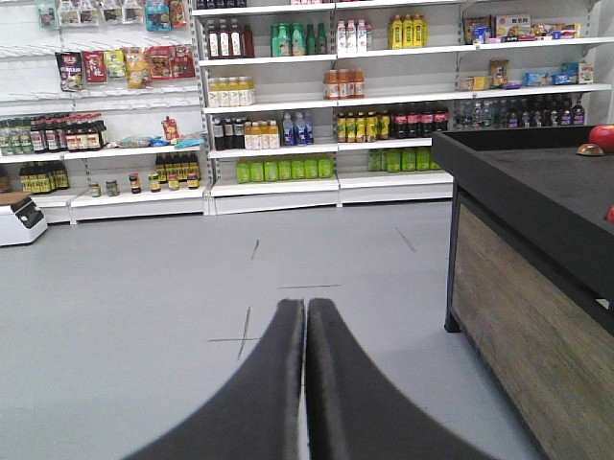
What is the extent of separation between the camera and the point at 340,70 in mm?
3200

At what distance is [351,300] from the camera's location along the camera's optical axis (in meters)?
2.023

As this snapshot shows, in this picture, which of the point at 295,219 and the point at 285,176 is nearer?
the point at 295,219

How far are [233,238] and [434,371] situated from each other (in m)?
1.537

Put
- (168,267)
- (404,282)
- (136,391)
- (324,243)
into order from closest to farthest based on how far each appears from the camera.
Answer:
(136,391), (404,282), (168,267), (324,243)

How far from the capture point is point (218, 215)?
10.515 feet

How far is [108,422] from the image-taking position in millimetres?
1416

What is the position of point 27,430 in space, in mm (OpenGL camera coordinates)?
(-804, -630, -1395)

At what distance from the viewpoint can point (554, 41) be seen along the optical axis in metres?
2.965

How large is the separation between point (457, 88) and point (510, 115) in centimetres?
41.1

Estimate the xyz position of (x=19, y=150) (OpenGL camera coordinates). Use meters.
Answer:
(-1.892, 0.429, -3.199)

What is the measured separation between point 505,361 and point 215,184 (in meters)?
2.520

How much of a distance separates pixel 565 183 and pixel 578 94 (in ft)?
8.257

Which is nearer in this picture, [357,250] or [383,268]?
[383,268]

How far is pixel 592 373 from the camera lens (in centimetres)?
89.1

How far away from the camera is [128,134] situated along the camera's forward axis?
11.242ft

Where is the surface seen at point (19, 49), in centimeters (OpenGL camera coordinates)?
(-188.3, 110.3, -318.1)

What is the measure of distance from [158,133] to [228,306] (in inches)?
73.32

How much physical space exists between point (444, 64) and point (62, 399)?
117.61 inches

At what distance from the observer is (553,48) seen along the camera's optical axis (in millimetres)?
3299

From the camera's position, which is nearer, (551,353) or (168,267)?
(551,353)

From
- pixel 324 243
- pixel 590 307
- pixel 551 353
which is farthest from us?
pixel 324 243

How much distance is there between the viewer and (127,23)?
10.402 ft
